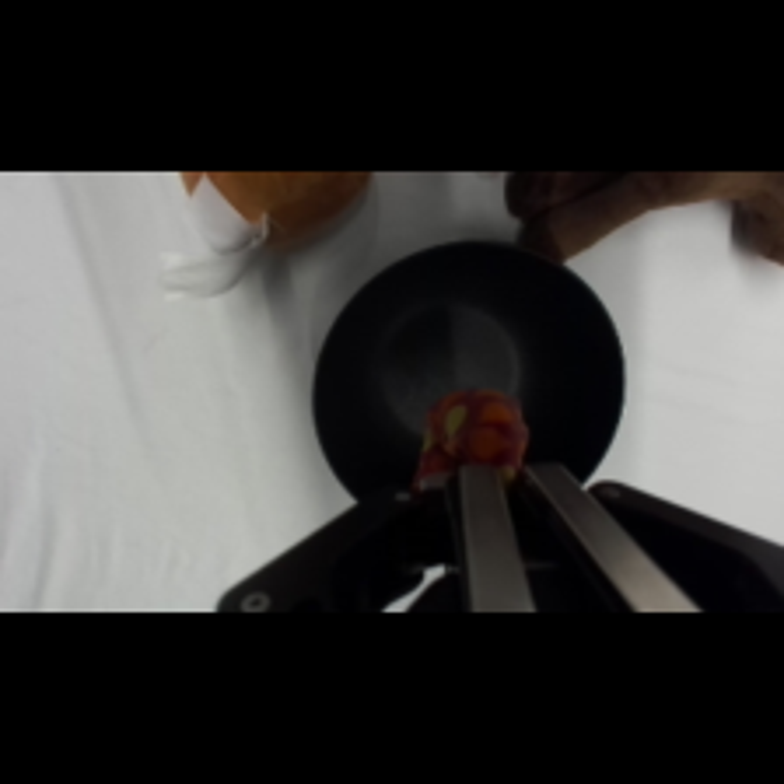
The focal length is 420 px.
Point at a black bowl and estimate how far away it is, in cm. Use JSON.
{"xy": [446, 320], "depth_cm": 27.6}
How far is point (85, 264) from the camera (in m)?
0.258
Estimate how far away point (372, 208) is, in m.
0.258
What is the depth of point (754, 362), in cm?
30.3
